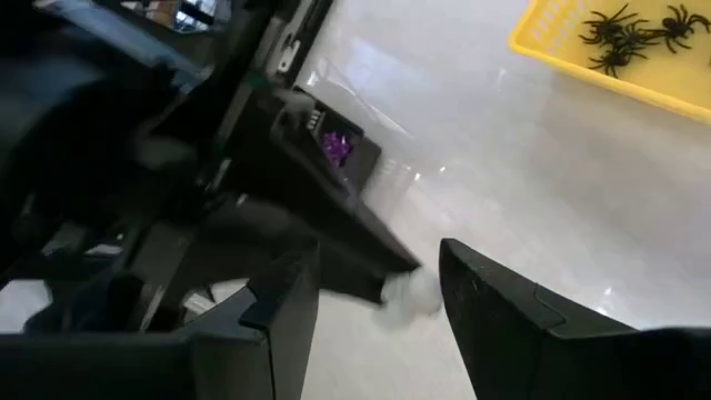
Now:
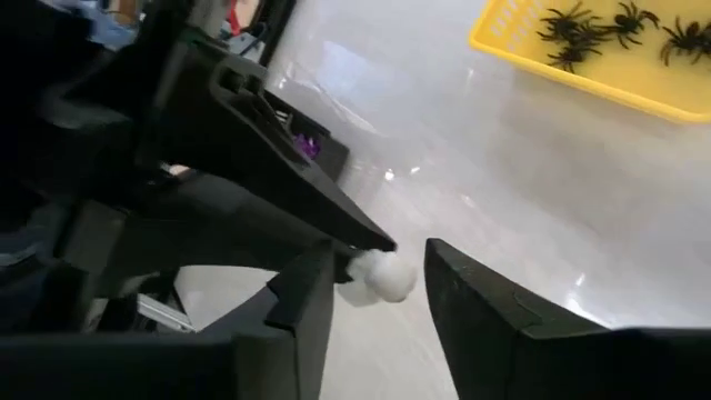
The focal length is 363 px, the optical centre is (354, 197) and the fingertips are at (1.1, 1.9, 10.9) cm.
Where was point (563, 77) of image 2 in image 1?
[604, 81]
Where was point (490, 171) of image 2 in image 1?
[521, 174]
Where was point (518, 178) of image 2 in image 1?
[549, 181]
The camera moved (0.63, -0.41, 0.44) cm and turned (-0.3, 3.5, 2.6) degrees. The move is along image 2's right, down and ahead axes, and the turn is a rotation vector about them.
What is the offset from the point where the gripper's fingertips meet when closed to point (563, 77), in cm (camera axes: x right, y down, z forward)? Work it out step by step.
Match in image 1: (604, 81)
Lens distortion: small
With the camera's turn undone = (604, 81) rotated by (0.3, -3.5, -2.6) degrees = (568, 73)
Parallax in x = 568 − 563 = 5 px, too small to triangulate
Depth by eye ≈ 21.8 cm
Right of the camera ≈ 12.8 cm
Down from the camera ≈ -7.3 cm
From the fingertips = (right, down, depth) − fingertips = (12.8, -7.3, 21.8) − (1.1, 1.9, 10.9) = (11.7, -9.2, 10.9) cm
Between the fingers? no
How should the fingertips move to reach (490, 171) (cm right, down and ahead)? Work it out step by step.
Match in image 1: (521, 174)
Lens distortion: small
With the camera's turn undone = (521, 174) rotated by (0.3, -3.5, -2.6) degrees = (494, 166)
Parallax in y = 166 − 171 = -5 px, too small to triangulate
Depth by eye ≈ 29.6 cm
Right of the camera = (x − centre x) × depth ÷ focal length = (490 − 354) × 29.6 ÷ 363 = 11.1 cm
Down from the camera = (y − centre y) × depth ÷ focal length = (171 − 197) × 29.6 ÷ 363 = -2.1 cm
From the fingertips = (right, down, depth) − fingertips = (11.1, -2.1, 29.6) − (1.1, 1.9, 10.9) = (10.0, -4.0, 18.7) cm
Between the fingers? no
